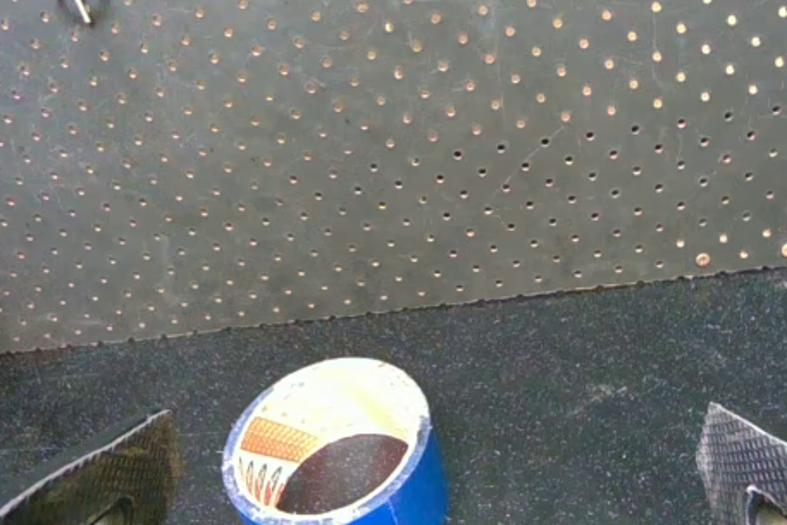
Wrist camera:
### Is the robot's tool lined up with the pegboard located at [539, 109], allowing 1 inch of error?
No

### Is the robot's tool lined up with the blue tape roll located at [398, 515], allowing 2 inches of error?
No

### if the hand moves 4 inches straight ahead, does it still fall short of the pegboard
Yes

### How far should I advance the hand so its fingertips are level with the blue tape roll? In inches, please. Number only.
2.6

